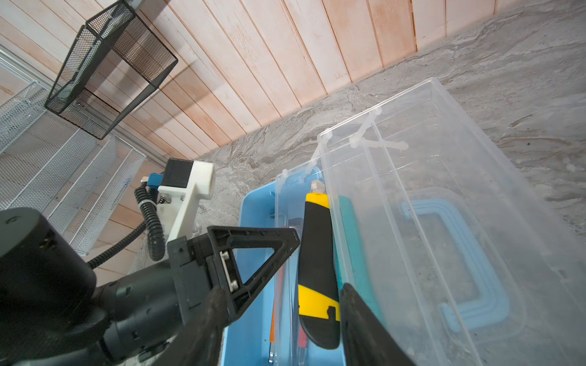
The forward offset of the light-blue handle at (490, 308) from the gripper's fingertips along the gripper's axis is 56 mm.
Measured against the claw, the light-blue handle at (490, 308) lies right.
